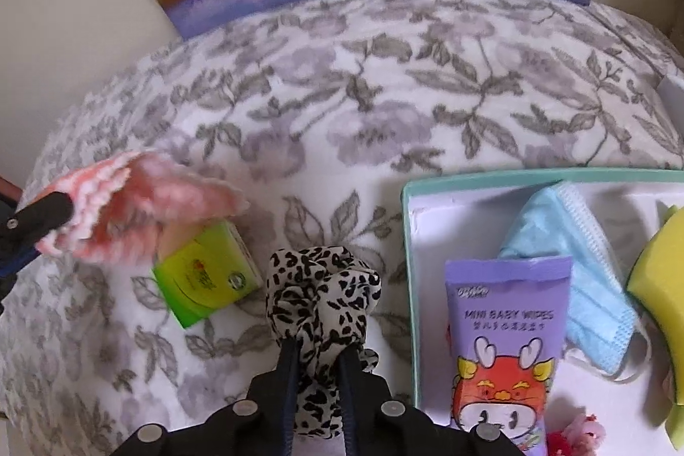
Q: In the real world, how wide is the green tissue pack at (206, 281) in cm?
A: 4.7
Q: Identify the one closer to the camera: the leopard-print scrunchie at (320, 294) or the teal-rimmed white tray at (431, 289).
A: leopard-print scrunchie
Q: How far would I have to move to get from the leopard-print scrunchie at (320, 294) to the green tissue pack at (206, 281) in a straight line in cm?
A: 9.2
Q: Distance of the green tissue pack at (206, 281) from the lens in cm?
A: 18.5
